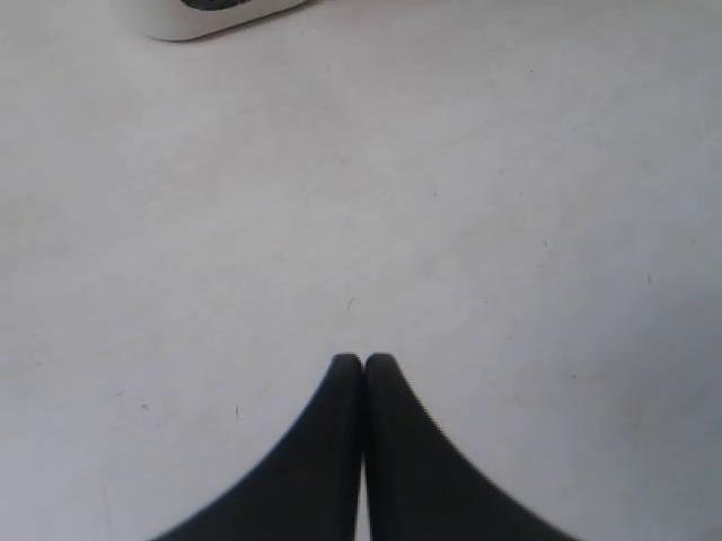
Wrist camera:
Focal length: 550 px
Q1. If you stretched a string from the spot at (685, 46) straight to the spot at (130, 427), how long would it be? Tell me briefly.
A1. 0.434 m

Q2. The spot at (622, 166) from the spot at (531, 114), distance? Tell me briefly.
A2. ~0.066 m

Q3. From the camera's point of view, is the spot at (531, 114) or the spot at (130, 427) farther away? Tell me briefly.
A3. The spot at (531, 114).

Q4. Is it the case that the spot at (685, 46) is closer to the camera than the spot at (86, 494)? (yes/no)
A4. No

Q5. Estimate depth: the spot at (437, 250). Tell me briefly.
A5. Somewhere near 0.333 m.

